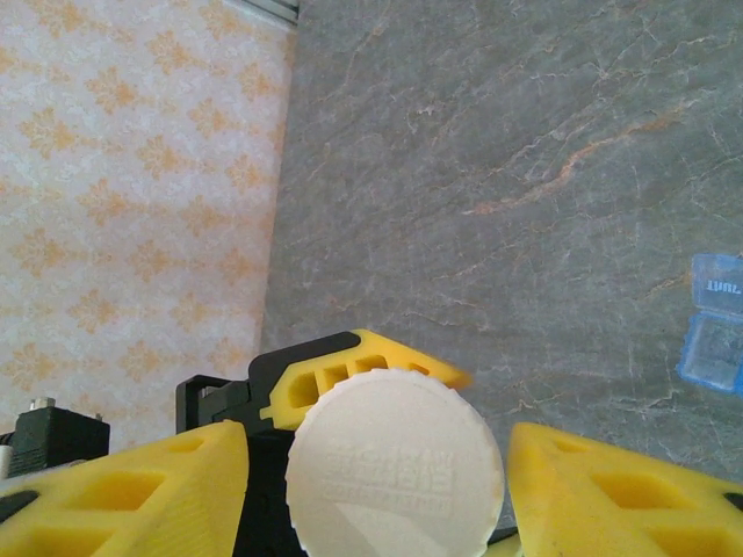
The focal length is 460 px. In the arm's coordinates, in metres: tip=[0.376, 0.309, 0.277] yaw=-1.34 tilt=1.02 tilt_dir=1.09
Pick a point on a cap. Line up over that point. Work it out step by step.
Cap: pixel (395, 464)
Going straight down, the gripper lands at: (377, 445)
Gap right in the picture ≈ 0.008 m
Gap up in the picture ≈ -0.001 m
Picture right, in the arm's axes = (cos(yaw), sin(yaw)) = (cos(-1.34), sin(-1.34)) = (0.229, -0.973)
Picture up, in the arm's axes = (-sin(yaw), cos(yaw)) = (0.973, 0.229)
Move = gap right × picture right + gap up × picture up = 0.008 × (0.229, -0.973) + (-0.001) × (0.973, 0.229) = (0.001, -0.008) m
New position = tip + move = (0.376, 0.309) + (0.001, -0.008) = (0.377, 0.301) m
Distance to move = √(0.001² + (-0.008)²) = 0.008 m
Lined up to begin with (within 0.02 m)? 0.008 < 0.02, so yes
